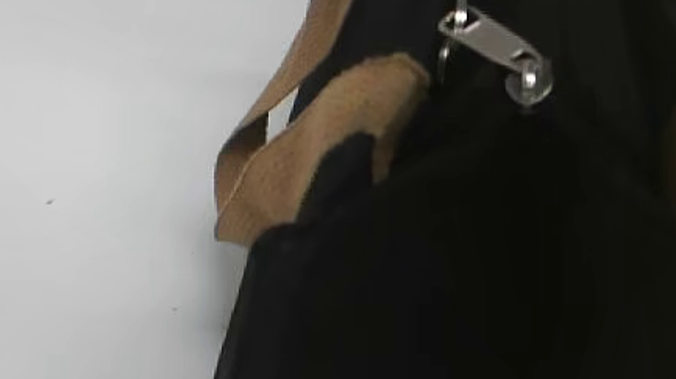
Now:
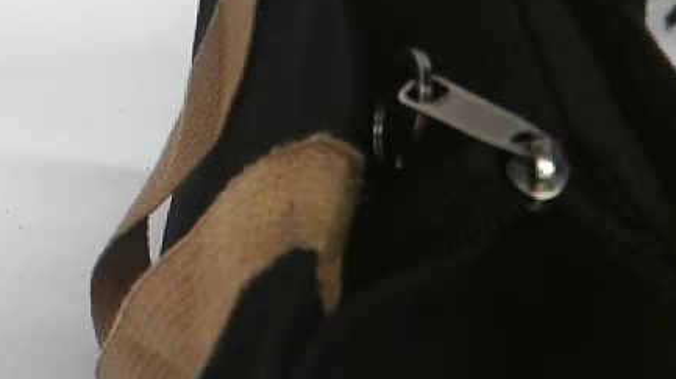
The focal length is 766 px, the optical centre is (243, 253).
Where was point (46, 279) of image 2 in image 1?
[184, 167]
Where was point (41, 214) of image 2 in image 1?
[184, 112]
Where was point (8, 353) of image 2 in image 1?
[151, 223]
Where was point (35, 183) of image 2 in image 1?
[180, 85]
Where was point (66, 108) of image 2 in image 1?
[211, 20]
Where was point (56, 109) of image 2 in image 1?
[203, 21]
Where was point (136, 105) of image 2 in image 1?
[273, 19]
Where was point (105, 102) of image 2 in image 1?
[245, 15]
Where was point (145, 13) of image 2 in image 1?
out of view
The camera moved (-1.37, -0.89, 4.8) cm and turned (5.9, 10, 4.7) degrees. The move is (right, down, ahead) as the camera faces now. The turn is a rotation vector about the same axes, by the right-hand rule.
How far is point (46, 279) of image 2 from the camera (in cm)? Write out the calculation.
Match in image 1: (184, 167)
Lens distortion: small
Corrected for the turn = (184, 167) rotated by (-5.9, -10, -4.7) degrees = (43, 256)
Shift in y = 256 - 279 = -23 px
Pixels from centre = 256 - 253 = 3 px
Depth = (focal length * move down - pixels from centre * move ahead) / shift = (766 * (-0.89) - 3 * 4.8) / (-23) = (-681.74 - 14.4) / (-23) = -696.14 / (-23) = 30.3 cm
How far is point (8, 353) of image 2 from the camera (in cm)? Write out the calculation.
Match in image 1: (151, 223)
Lens distortion: small
Corrected for the turn = (151, 223) rotated by (-5.9, -10, -4.7) degrees = (12, 316)
Shift in y = 316 - 353 = -37 px
Pixels from centre = 316 - 253 = 63 px
Depth = (focal length * move down - pixels from centre * move ahead) / shift = (766 * (-0.89) - 63 * 4.8) / (-37) = (-681.74 - 302.4) / (-37) = -984.14 / (-37) = 26.6 cm
